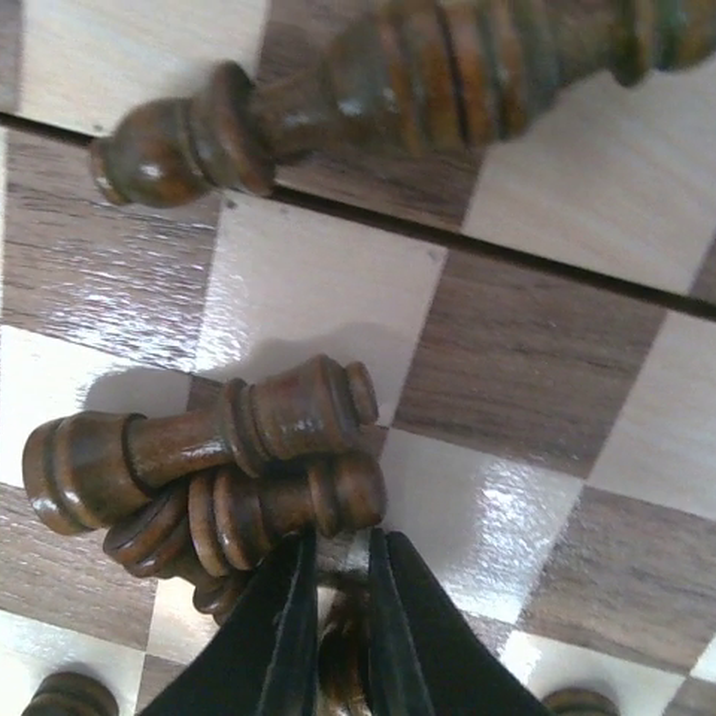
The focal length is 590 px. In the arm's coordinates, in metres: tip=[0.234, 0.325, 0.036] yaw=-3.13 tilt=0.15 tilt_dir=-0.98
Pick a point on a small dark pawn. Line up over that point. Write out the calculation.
Small dark pawn: pixel (66, 694)
Where the gripper would land: (344, 557)
Error right in the image ≈ -0.053 m
Error up in the image ≈ -0.034 m
Image right, in the arm's axes = (cos(yaw), sin(yaw)) = (cos(-3.13), sin(-3.13)) = (-1.000, -0.012)
Image up, in the arm's axes = (-sin(yaw), cos(yaw)) = (0.012, -1.000)
Move = error right × image right + error up × image up = -0.053 × (-1.000, -0.012) + (-0.034) × (0.012, -1.000) = (0.053, 0.035) m
Target = tip + move = (0.234, 0.325) + (0.053, 0.035) = (0.287, 0.360) m
Length of the move = √(0.053² + 0.035²) = 0.064 m
Lined up to begin with (within 0.02 m)? 0.064 ≥ 0.02, so no
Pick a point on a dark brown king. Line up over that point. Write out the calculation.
Dark brown king: pixel (91, 466)
Where the gripper would land: (344, 557)
Error right in the image ≈ -0.034 m
Error up in the image ≈ 0.023 m
Image right, in the arm's axes = (cos(yaw), sin(yaw)) = (cos(-3.13), sin(-3.13)) = (-1.000, -0.012)
Image up, in the arm's axes = (-sin(yaw), cos(yaw)) = (0.012, -1.000)
Move = error right × image right + error up × image up = -0.034 × (-1.000, -0.012) + 0.023 × (0.012, -1.000) = (0.034, -0.023) m
Target = tip + move = (0.234, 0.325) + (0.034, -0.023) = (0.268, 0.302) m
Length of the move = √(0.034² + (-0.023)²) = 0.041 m
Lined up to begin with (within 0.02 m)? 0.041 ≥ 0.02, so no
